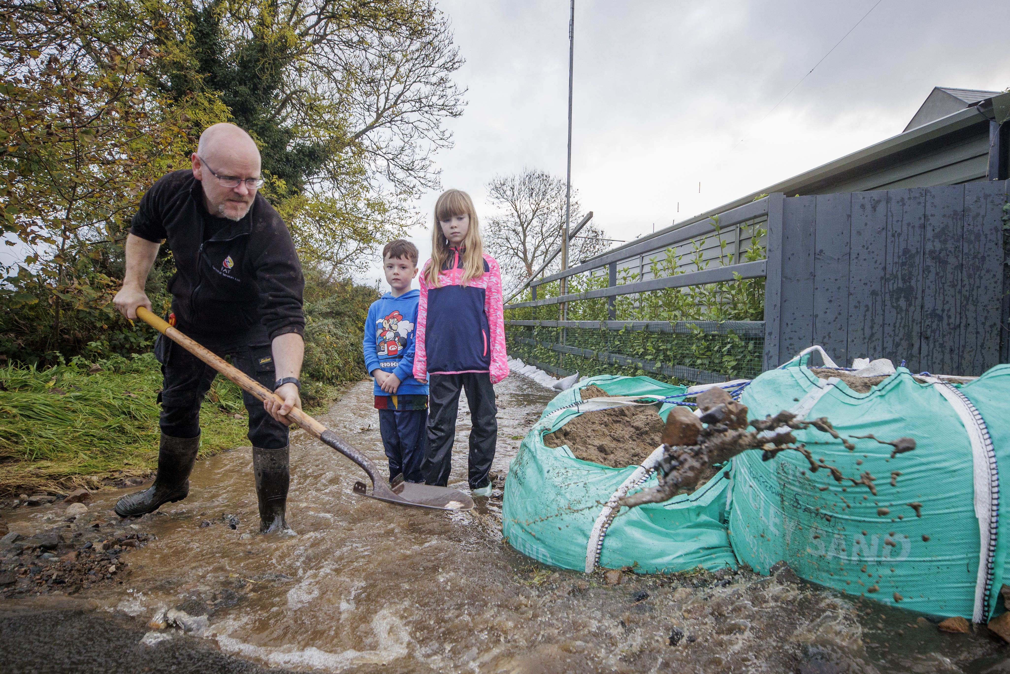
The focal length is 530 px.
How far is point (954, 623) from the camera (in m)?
1.365
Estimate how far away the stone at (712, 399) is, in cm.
156.3
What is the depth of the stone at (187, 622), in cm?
154.2
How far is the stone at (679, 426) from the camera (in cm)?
152.6
